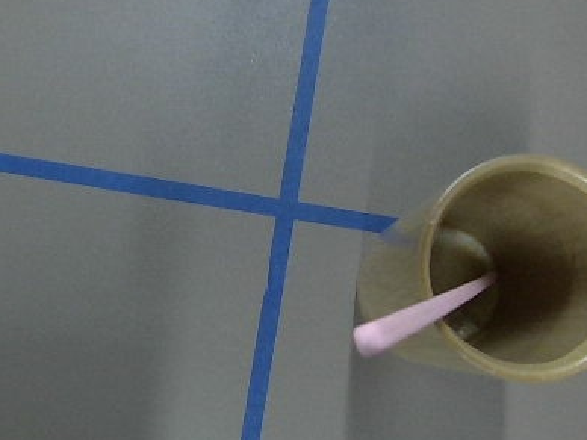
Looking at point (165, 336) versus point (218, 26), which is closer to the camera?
point (165, 336)

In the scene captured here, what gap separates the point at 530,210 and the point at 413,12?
152 mm

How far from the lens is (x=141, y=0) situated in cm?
38.8

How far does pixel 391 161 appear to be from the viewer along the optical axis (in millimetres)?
387

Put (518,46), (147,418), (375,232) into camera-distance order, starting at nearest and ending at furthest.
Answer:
(147,418)
(375,232)
(518,46)

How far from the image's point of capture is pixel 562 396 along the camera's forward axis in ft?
1.232

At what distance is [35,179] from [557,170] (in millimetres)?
256

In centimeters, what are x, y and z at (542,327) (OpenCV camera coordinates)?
(10.7, 4.6, 30.4)

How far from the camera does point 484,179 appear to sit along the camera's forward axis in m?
0.263

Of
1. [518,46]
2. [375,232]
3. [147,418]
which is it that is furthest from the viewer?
[518,46]

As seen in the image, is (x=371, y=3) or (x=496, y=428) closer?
(x=496, y=428)

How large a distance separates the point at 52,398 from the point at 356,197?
19.1 centimetres

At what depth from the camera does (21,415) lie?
1.141 ft

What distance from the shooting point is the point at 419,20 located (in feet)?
1.317

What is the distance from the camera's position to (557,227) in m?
0.297

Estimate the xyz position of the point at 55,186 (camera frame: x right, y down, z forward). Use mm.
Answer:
(-126, -18, 368)

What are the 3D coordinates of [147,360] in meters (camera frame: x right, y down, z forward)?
(-0.076, 0.073, 0.358)

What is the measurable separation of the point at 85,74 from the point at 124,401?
17.6cm

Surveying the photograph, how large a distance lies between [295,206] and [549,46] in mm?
172

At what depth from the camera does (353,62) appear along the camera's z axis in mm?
394

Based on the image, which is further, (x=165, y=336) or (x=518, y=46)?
(x=518, y=46)

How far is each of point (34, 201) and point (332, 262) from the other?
16.1 centimetres

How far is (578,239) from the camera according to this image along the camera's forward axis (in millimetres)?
286
